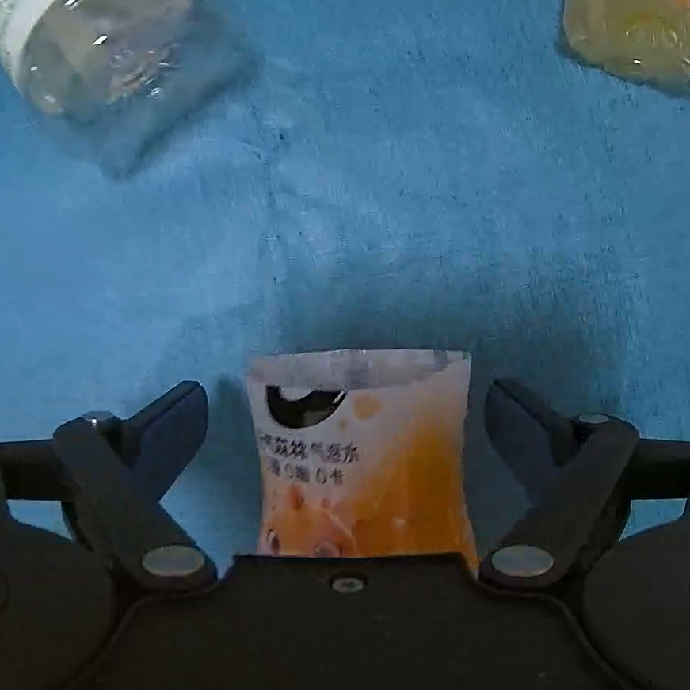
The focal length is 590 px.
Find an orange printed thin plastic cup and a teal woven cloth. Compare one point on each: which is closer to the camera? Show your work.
Orange printed thin plastic cup: at (361, 453), depth ≈ 12.2 cm
Teal woven cloth: at (440, 152), depth ≈ 19.6 cm
Comparison: 12.2 < 19.6
Answer: orange printed thin plastic cup
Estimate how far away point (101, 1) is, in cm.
14.3
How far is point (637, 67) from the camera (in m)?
0.188
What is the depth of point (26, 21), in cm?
13.8
